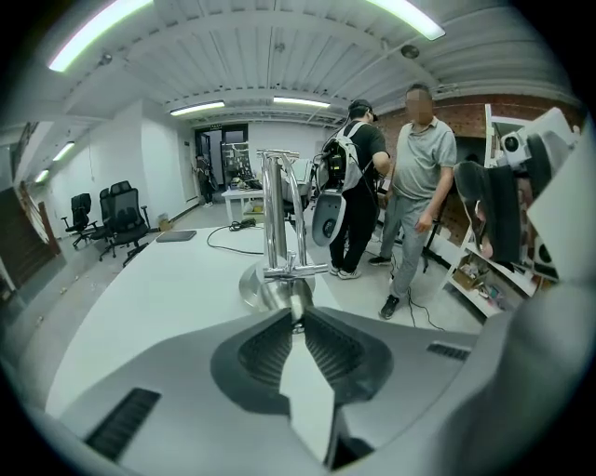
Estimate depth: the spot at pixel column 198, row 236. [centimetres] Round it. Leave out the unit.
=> 50
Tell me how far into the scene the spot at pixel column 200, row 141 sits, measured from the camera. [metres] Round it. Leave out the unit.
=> 3.36
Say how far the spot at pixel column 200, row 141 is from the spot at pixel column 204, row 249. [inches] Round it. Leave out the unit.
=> 198
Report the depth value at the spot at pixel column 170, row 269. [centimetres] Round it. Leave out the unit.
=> 33
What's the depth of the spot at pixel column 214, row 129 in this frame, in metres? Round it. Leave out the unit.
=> 3.31
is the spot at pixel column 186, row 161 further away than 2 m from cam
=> yes
